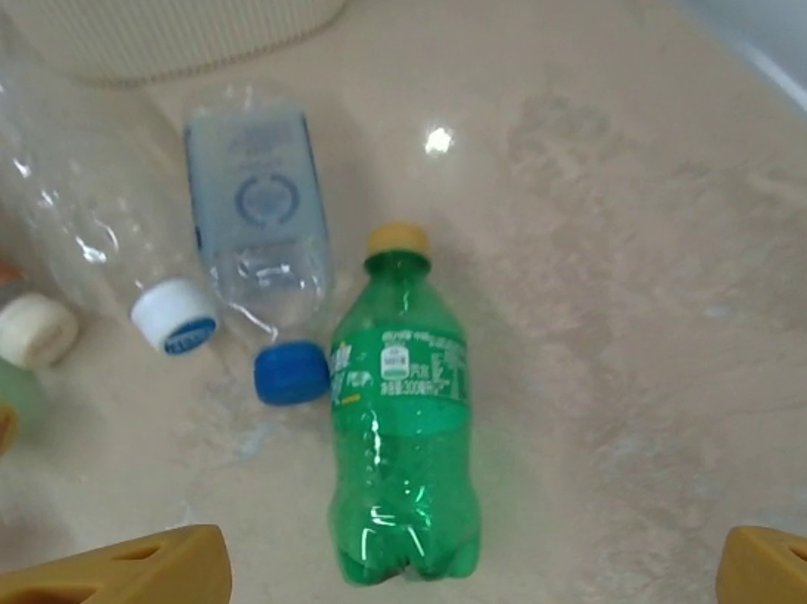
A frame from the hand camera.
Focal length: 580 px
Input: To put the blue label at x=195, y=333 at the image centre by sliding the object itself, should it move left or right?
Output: Right
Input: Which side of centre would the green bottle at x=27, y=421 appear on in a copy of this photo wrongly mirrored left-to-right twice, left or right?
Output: Left
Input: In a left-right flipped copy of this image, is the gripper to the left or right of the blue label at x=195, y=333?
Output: Left
